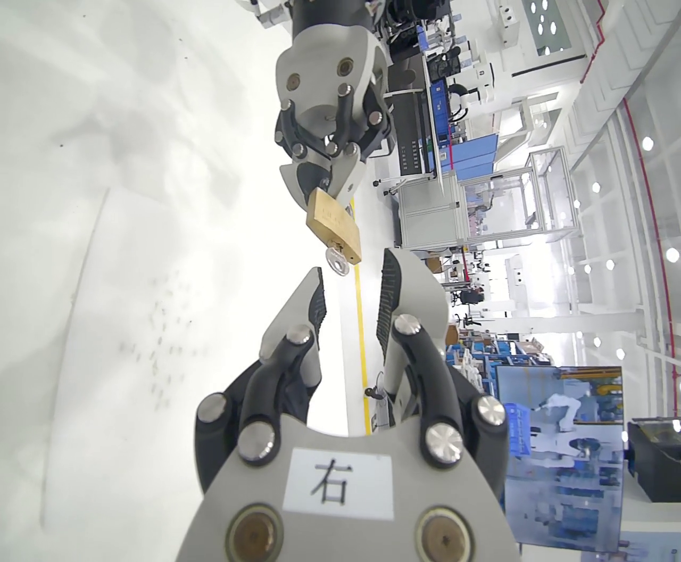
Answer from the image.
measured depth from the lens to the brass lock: 0.15 m
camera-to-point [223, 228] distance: 0.34 m
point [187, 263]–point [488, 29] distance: 7.88 m
